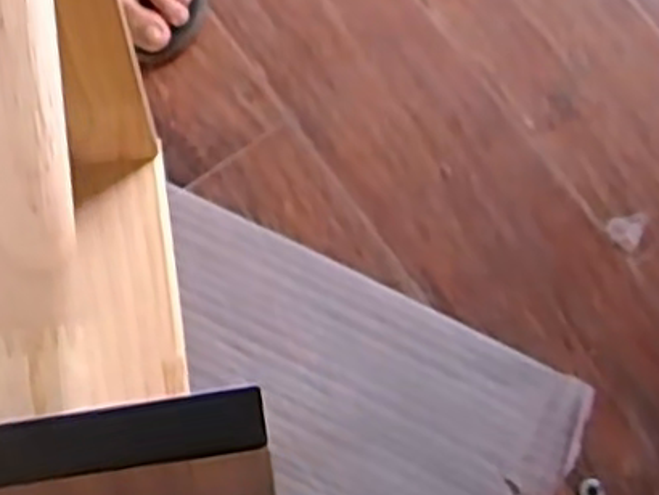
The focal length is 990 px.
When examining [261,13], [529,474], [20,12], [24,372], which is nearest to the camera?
[24,372]

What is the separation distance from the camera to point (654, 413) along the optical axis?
822 mm

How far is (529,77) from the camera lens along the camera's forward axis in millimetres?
877

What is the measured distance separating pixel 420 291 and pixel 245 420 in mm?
588

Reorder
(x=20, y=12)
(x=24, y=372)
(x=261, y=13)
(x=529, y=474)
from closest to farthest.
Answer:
(x=24, y=372)
(x=20, y=12)
(x=529, y=474)
(x=261, y=13)

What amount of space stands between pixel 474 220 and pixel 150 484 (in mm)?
632

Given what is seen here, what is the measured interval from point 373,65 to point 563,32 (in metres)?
0.172

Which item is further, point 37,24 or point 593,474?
point 593,474

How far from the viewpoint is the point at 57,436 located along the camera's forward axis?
25.1 cm

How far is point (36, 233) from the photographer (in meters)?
0.267

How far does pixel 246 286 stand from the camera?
829mm

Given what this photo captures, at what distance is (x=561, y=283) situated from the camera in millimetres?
842

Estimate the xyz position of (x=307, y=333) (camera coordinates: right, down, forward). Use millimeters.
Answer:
(-19, 71, 824)

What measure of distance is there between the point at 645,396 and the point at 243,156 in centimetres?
38.7

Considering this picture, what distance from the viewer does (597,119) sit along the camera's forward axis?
0.874 meters

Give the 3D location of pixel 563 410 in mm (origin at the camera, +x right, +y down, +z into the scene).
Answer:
(186, 130, 806)

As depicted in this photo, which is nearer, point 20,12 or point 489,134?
point 20,12

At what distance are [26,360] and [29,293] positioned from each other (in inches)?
0.72

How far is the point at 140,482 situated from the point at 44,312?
53mm

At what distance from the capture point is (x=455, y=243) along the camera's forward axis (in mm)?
842

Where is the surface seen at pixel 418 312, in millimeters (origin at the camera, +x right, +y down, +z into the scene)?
(73, 54, 825)

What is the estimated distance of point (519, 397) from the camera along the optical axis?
81.1 cm

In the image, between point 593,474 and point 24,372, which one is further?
point 593,474
